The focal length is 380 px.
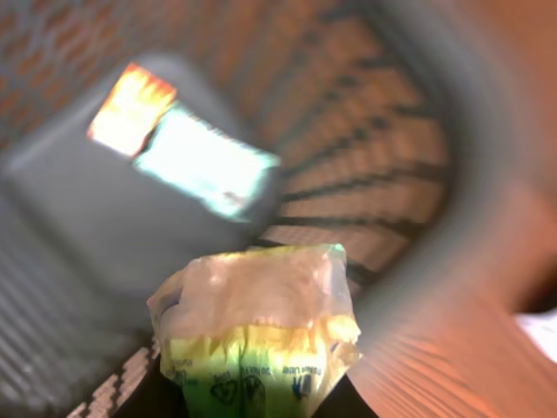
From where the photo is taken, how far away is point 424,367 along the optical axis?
0.477 m

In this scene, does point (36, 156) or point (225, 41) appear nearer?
point (225, 41)

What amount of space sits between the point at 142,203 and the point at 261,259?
1.087 feet

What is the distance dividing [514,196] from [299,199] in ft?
1.110

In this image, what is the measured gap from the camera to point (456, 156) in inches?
7.59

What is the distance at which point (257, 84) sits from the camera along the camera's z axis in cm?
32.0

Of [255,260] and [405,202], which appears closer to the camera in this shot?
[255,260]

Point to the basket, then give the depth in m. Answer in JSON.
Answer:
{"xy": [1, 292], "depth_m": 0.339}

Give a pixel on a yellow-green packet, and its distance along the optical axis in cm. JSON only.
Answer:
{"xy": [255, 307], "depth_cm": 6.7}

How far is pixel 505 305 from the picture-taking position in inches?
20.22

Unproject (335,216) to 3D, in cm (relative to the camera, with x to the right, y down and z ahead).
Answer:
(4.2, 0.6, 28.4)

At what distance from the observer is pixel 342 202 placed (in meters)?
0.286

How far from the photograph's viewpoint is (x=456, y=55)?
0.180m

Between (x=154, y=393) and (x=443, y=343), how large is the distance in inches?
19.78

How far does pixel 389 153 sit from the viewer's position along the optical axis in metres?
0.241

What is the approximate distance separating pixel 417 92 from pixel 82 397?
0.381m

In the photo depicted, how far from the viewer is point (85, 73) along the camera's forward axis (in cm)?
34.0

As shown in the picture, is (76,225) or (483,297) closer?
(76,225)

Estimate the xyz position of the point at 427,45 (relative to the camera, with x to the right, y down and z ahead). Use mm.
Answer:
(70, -77, 183)
